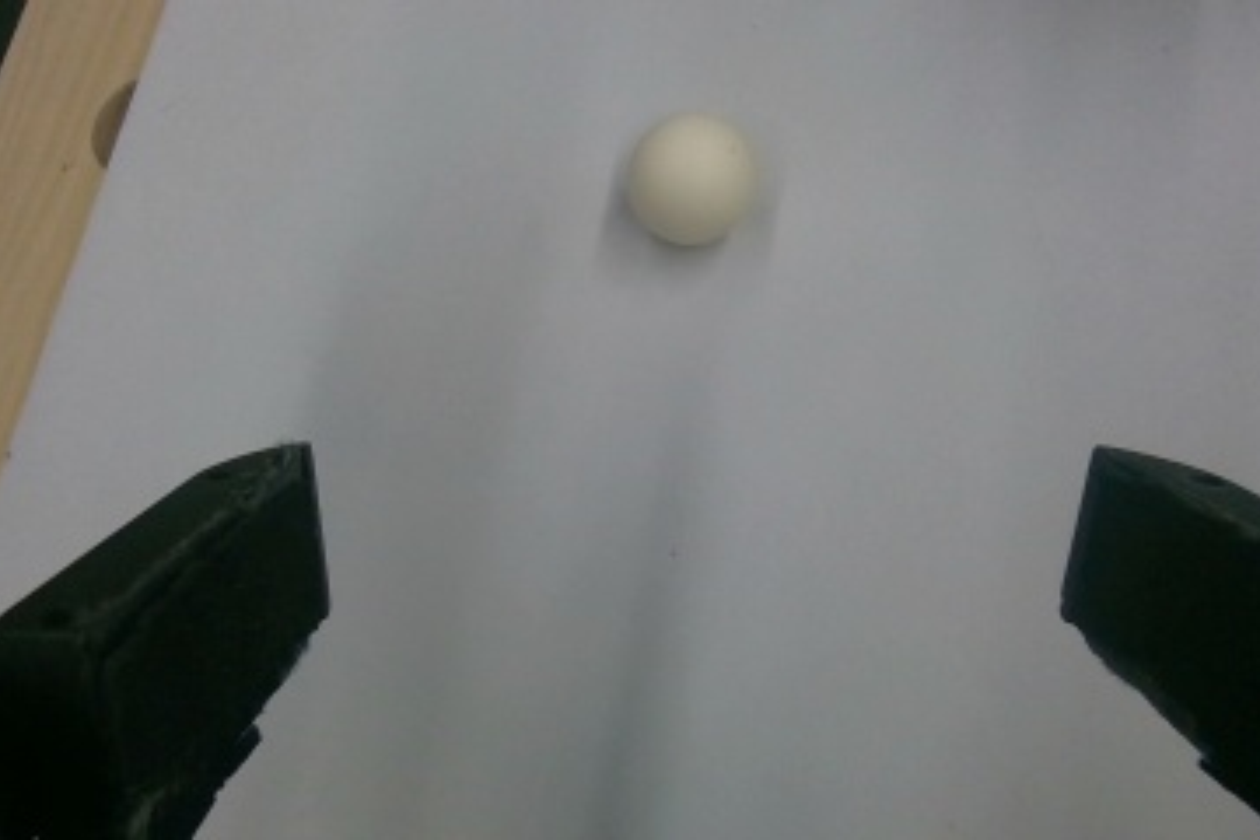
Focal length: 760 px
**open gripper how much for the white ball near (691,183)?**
The white ball near (691,183) measures 37 millimetres across.

